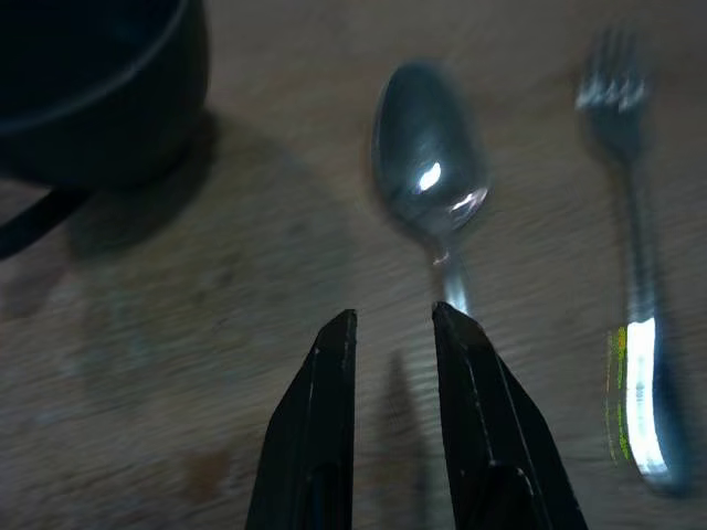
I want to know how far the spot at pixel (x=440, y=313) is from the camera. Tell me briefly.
Around 103 millimetres.
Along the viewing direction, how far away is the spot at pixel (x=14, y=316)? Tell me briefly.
The depth is 156 millimetres.
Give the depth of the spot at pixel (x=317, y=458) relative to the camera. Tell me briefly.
Depth: 67 millimetres.
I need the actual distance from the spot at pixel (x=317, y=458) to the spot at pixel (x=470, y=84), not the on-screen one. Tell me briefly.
roughly 161 millimetres
